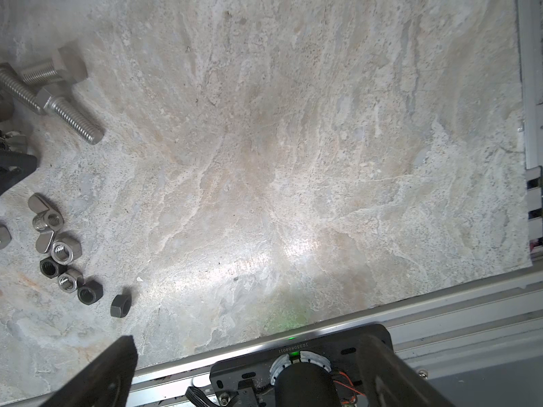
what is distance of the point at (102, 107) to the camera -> about 7.9 inches
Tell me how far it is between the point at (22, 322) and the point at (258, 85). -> about 14.2 inches
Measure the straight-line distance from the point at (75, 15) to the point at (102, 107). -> about 2.7 inches
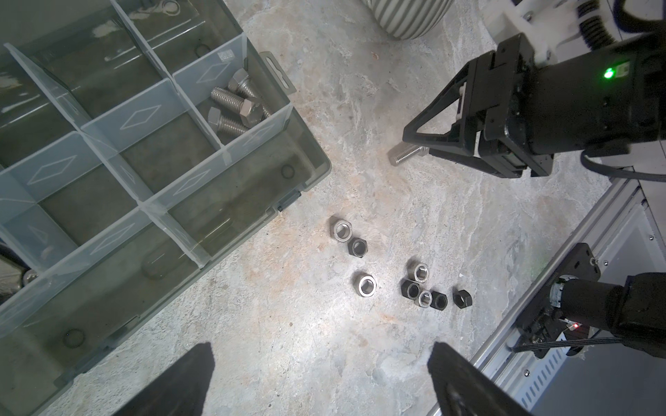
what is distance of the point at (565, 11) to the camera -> about 6.7 inches
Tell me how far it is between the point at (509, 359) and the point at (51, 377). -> about 21.6 inches
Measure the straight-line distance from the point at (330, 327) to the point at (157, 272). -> about 7.5 inches
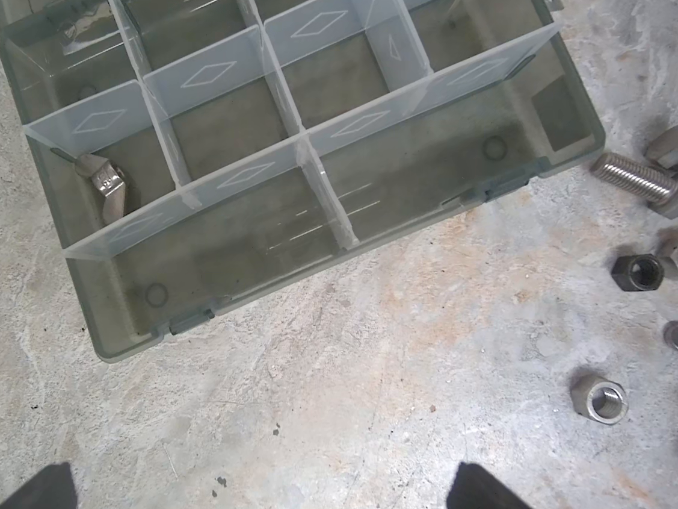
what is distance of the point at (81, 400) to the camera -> about 9.5 inches
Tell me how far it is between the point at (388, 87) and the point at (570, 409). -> about 8.7 inches
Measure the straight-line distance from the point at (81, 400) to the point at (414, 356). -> about 8.6 inches
